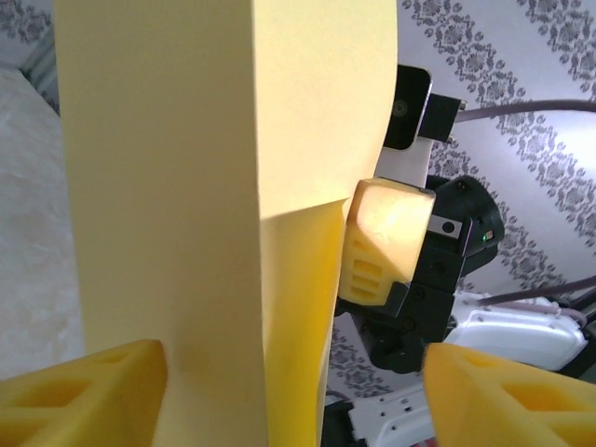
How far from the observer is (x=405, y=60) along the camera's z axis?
607 mm

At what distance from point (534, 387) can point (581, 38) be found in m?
0.74

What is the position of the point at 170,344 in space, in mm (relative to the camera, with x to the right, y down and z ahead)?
(-33, 32, 99)

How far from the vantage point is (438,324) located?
0.631ft

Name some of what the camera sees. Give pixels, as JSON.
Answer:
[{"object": "sheet", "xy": [214, 186]}]

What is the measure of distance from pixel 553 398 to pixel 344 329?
2.323 feet

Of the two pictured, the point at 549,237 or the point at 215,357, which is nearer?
the point at 215,357

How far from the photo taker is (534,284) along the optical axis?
2.274ft

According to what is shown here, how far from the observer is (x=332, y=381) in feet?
2.56

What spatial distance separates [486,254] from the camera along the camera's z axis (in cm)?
27.9

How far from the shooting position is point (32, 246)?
16.86 inches

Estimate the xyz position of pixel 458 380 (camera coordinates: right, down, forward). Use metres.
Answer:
(0.035, 0.033, 0.077)

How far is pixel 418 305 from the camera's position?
19.5cm

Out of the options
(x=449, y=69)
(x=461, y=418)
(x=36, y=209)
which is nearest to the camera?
(x=461, y=418)

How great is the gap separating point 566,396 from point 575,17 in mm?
738

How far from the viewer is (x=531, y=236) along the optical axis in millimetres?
666

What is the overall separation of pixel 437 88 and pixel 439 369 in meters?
0.63

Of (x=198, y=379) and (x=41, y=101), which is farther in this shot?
(x=41, y=101)
